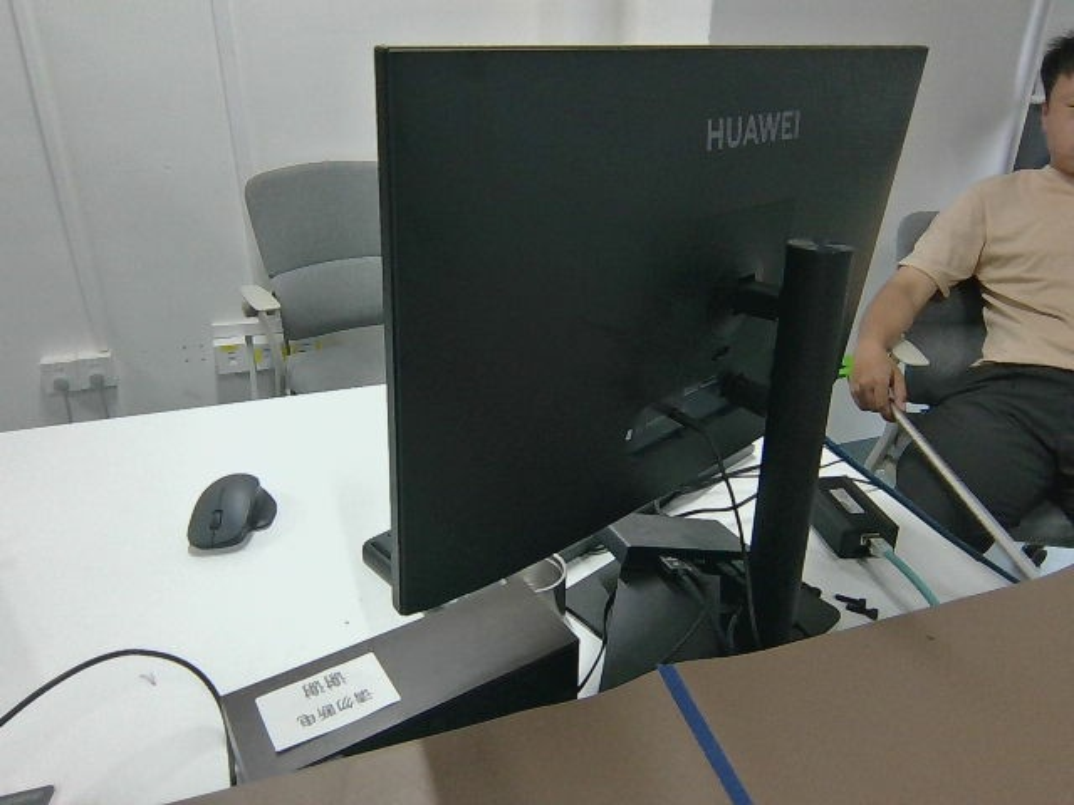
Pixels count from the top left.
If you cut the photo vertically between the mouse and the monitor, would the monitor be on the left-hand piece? No.
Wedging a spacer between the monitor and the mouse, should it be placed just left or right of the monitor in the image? Left.
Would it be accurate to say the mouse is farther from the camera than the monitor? Yes.
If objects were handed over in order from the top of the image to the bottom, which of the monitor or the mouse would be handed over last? The mouse.
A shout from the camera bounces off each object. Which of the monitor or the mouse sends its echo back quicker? The monitor.
